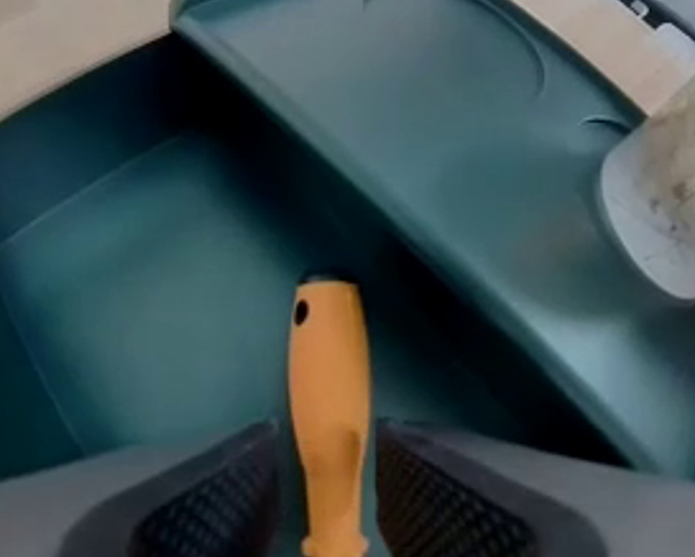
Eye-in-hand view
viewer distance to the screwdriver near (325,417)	0.101 m
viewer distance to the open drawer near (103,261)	0.132 m
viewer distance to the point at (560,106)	0.126 m
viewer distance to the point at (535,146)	0.116 m
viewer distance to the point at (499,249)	0.100 m
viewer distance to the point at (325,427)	0.101 m
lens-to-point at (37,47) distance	0.165 m
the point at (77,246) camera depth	0.131 m
